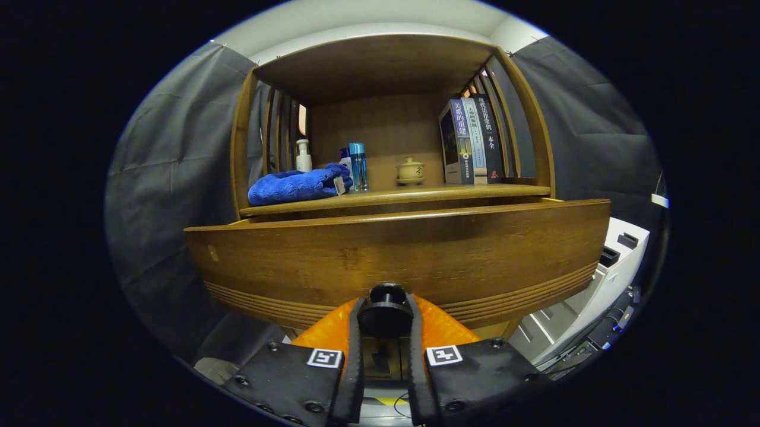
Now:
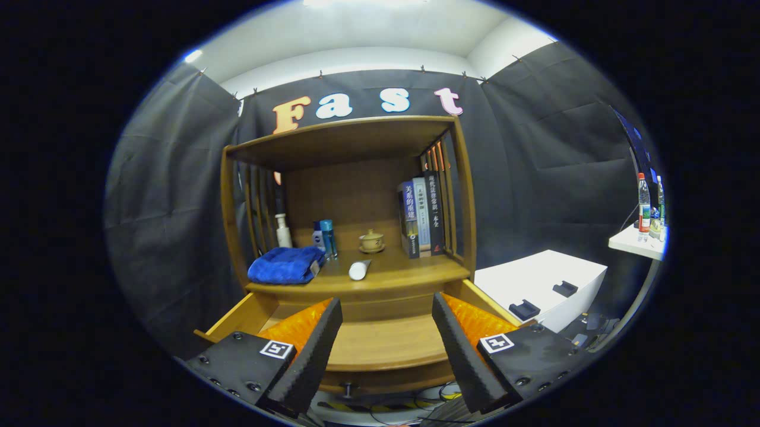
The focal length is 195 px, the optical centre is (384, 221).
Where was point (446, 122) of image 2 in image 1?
[490, 47]
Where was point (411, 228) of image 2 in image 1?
[464, 146]
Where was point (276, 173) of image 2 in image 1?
[302, 107]
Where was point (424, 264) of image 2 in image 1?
[485, 186]
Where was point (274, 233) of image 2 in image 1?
[293, 163]
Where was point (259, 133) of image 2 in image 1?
hidden
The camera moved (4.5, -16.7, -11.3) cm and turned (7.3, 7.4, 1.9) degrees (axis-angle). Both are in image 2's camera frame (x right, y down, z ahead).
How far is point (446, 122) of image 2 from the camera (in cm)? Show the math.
Match in image 1: (490, 47)
Lens distortion: too large to triangulate
Depth by eye ≈ 37.5 cm
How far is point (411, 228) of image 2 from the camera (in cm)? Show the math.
Match in image 1: (464, 146)
Lens distortion: too large to triangulate
Depth by eye ≈ 53.6 cm
